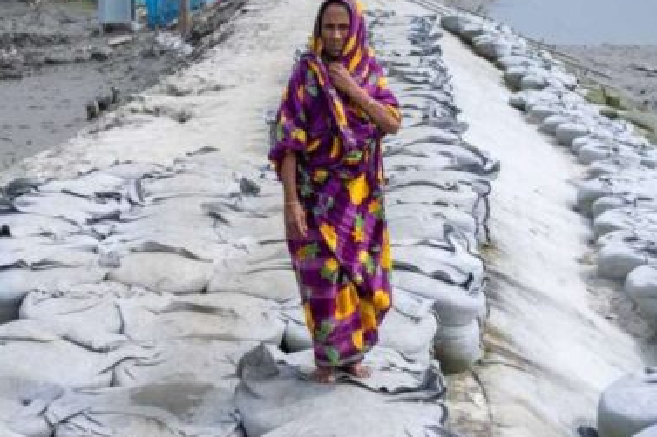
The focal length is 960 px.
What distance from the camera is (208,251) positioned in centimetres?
429

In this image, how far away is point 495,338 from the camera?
14.4ft

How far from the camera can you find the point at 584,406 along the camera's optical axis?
415cm

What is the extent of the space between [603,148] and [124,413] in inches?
273

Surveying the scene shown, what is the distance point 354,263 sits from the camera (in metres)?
3.01

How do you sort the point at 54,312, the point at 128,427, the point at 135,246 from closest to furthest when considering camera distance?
the point at 128,427
the point at 54,312
the point at 135,246

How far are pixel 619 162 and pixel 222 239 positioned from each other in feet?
16.8

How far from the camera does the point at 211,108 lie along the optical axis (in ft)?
29.6

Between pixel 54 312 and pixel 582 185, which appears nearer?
pixel 54 312

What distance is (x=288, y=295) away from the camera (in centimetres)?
384

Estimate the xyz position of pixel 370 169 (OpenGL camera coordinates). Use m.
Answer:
(0.13, 0.16, -3.04)

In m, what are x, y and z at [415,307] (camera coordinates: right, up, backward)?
(0.33, -0.33, -3.59)

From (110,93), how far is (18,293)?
30.6 feet

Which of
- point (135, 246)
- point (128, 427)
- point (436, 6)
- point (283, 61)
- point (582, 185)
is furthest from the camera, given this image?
point (436, 6)

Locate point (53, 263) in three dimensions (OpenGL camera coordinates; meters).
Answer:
(-1.18, -0.19, -4.08)

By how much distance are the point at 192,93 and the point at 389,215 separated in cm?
575

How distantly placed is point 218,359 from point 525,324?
2.03m

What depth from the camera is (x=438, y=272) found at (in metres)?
3.94

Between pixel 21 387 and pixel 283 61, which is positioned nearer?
pixel 21 387

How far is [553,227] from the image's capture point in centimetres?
680

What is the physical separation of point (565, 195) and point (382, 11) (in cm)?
775

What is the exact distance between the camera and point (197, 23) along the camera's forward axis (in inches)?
710

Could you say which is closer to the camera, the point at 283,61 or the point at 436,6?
the point at 283,61
